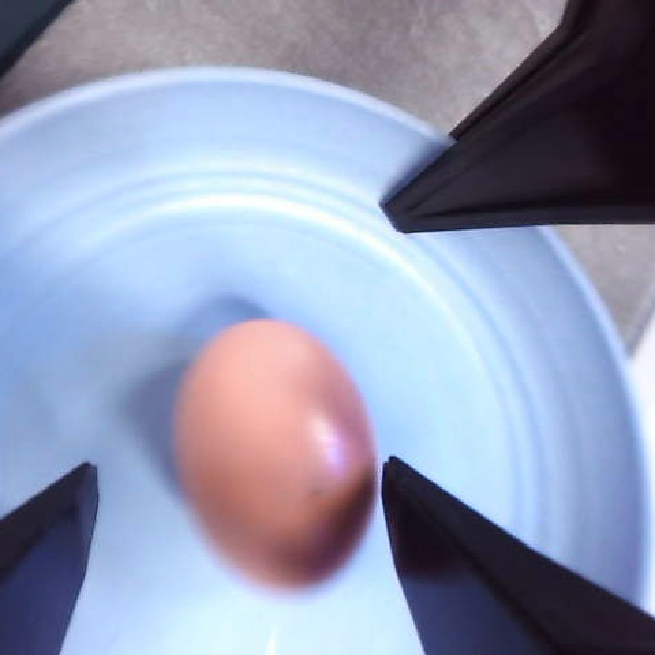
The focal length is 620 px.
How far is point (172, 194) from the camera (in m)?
0.174
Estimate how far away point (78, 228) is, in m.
0.167
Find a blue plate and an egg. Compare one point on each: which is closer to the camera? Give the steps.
Blue plate: pixel (3, 333), depth: about 16.1 cm
Egg: pixel (273, 433), depth: about 13.0 cm
Depths: 13.0 < 16.1
Answer: egg
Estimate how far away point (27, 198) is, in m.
0.157
